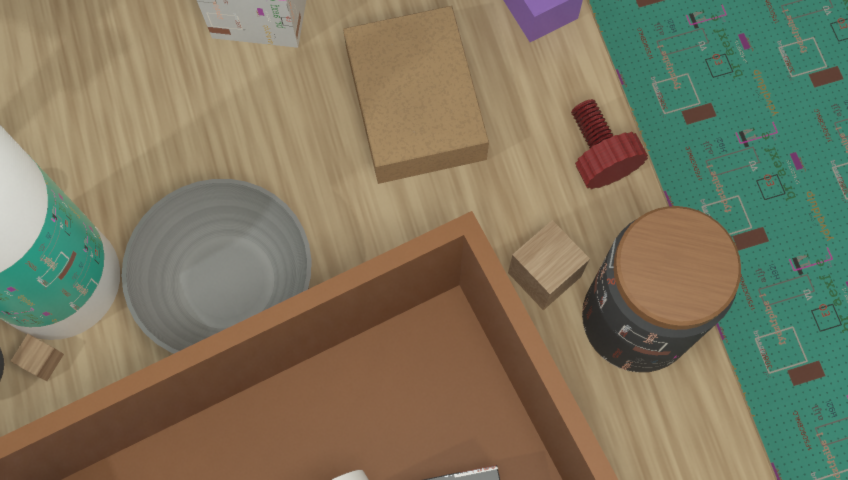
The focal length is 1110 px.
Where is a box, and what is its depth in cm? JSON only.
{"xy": [416, 94], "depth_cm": 78.5}
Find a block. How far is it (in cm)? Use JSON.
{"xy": [547, 265], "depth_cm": 73.6}
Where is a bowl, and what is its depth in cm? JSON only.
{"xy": [212, 260], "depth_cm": 78.2}
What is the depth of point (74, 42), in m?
0.838
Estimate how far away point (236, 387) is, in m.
0.738
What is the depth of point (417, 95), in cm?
78.4
